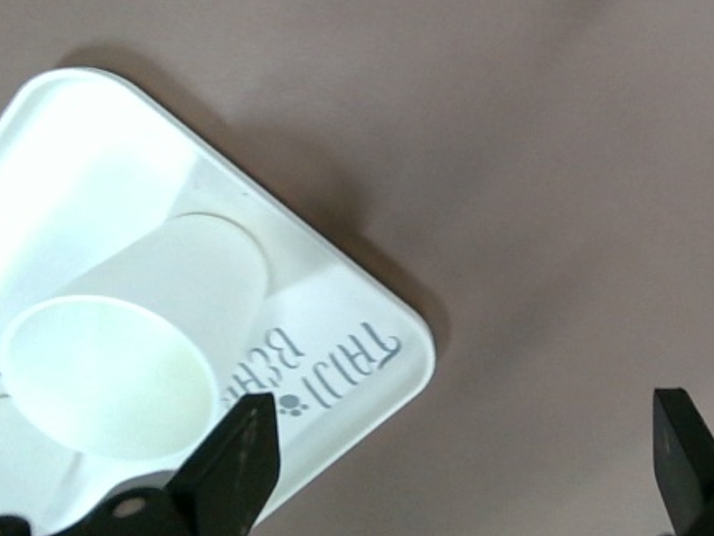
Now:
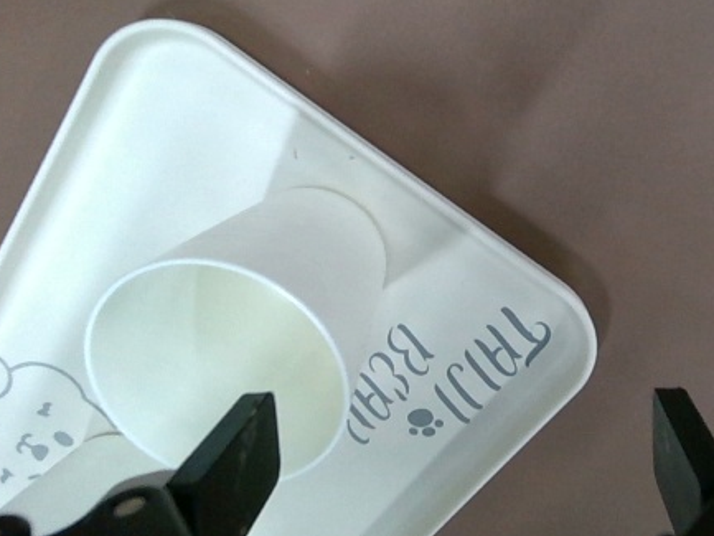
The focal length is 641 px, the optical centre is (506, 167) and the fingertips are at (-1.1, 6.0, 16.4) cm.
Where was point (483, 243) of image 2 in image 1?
[350, 273]
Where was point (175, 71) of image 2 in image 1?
[92, 111]
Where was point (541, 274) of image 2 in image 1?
[394, 301]
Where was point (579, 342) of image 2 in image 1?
[422, 354]
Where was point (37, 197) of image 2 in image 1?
out of view
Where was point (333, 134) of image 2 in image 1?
[229, 175]
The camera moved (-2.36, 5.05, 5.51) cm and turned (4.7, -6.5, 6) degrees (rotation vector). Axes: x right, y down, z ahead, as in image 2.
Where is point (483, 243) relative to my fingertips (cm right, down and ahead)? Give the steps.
In image 1: (350, 273)
Lens distortion: small
With the camera's turn undone = (350, 273) rotated by (-4.7, 6.5, -6) degrees = (438, 337)
Shift in y = 337 - 243 = 94 px
Pixels from centre = 337 - 167 = 170 px
Depth = (focal length * move down - pixels from centre * move ahead) / shift = (641 * 5.05 - 170 * 5.51) / 94 = (3237.05 - 936.7) / 94 = 2300.35 / 94 = 24.5 cm
Right of the camera = (x - centre x) * depth / focal length = (483 - 506) * 24.5 / 641 = -0.9 cm
Down from the camera = (y - centre y) * depth / focal length = (243 - 167) * 24.5 / 641 = 2.9 cm
Offset = (right, down, depth) - fingertips = (-0.9, 2.9, 24.5) - (-1.1, 6.0, 16.4) = (0.2, -3.1, 8.1) cm
Between the fingers? no
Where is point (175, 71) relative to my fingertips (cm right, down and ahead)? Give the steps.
In image 1: (92, 111)
Lens distortion: small
With the camera's turn undone = (92, 111) rotated by (-4.7, 6.5, -6) degrees = (188, 203)
Shift in y = 203 - 71 = 132 px
Pixels from centre = 203 - 167 = 36 px
Depth = (focal length * move down - pixels from centre * move ahead) / shift = (641 * 5.05 - 36 * 5.51) / 132 = (3237.05 - 198.36) / 132 = 3038.69 / 132 = 23.0 cm
Right of the camera = (x - centre x) * depth / focal length = (175 - 506) * 23.0 / 641 = -11.9 cm
Down from the camera = (y - centre y) * depth / focal length = (71 - 167) * 23.0 / 641 = -3.4 cm
Offset = (right, down, depth) - fingertips = (-11.9, -3.4, 23.0) - (-1.1, 6.0, 16.4) = (-10.8, -9.4, 6.6) cm
Between the fingers? no
